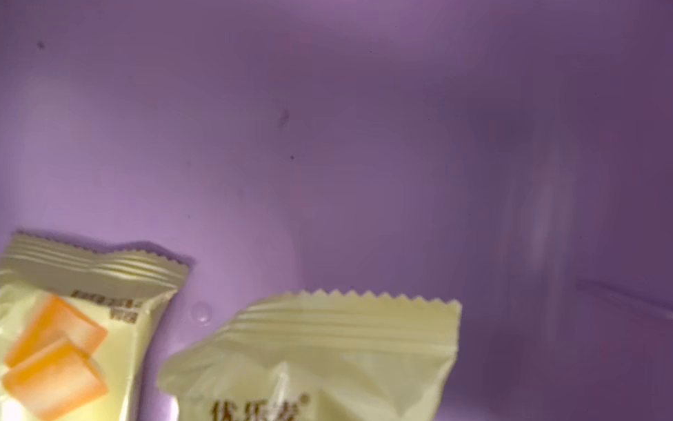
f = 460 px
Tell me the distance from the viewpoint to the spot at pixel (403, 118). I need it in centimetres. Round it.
14 centimetres from the camera.
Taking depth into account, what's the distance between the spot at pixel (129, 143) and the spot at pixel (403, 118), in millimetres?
Roughly 81 millimetres.
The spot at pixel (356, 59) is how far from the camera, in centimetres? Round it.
Estimated at 14 centimetres.
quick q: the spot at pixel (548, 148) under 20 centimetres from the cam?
yep
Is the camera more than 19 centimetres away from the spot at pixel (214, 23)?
nope
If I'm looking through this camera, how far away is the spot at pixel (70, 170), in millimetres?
It's roughly 134 millimetres from the lens.
